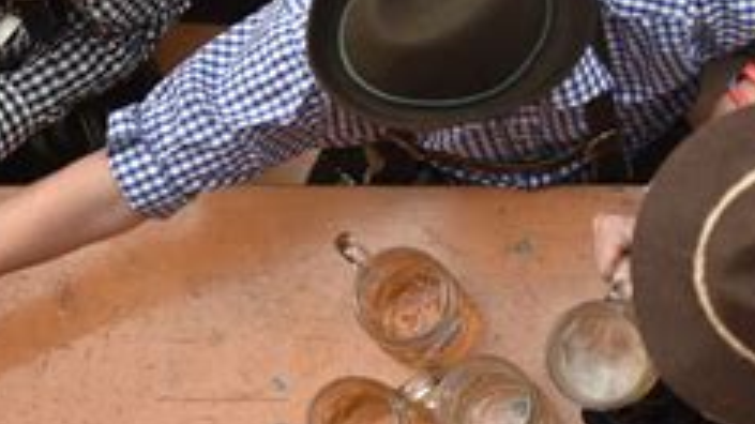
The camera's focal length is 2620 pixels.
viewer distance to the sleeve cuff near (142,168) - 2442 millimeters
